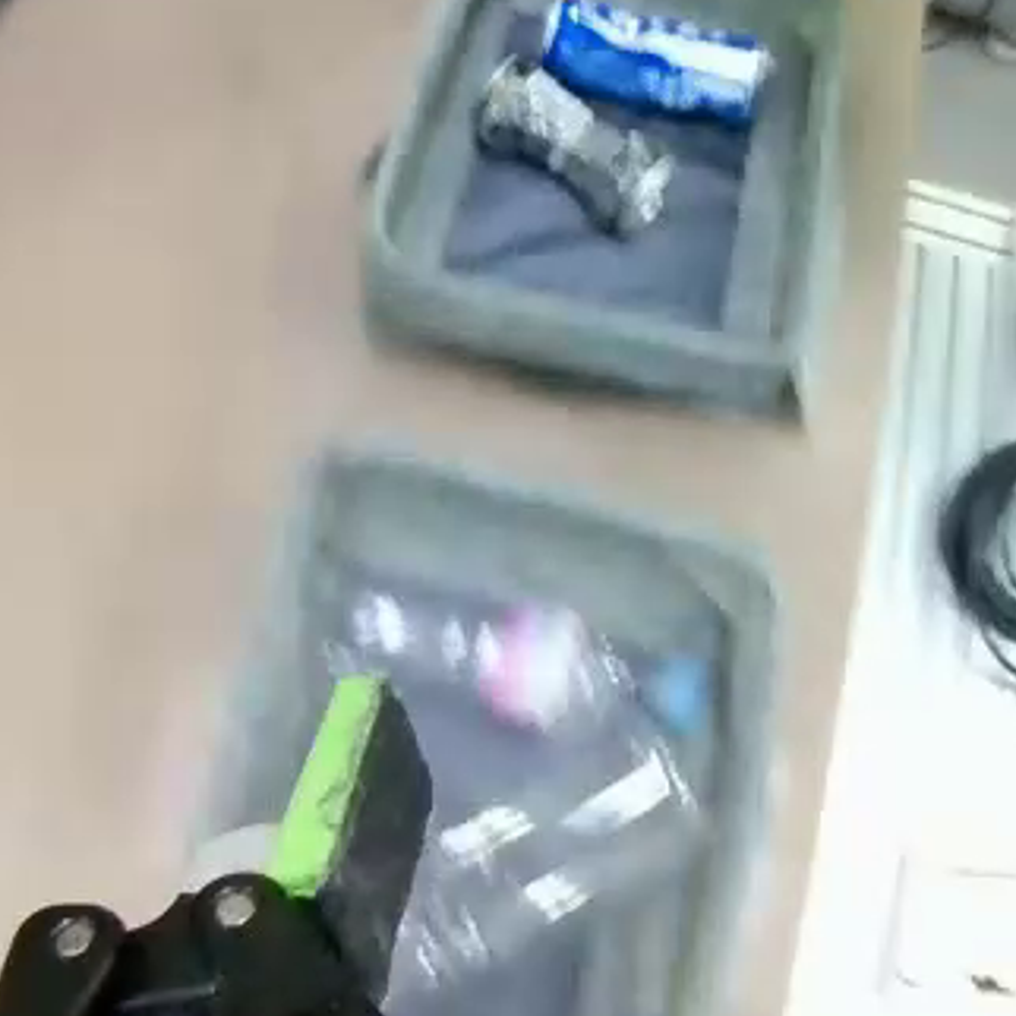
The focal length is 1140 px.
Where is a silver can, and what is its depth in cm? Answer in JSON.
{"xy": [575, 143], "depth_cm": 62.4}
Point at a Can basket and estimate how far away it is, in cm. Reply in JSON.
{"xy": [765, 200], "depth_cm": 67.3}
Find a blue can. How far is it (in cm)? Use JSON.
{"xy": [654, 61], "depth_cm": 64.9}
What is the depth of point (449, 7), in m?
0.596
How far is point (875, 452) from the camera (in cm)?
62.5
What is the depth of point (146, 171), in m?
0.605
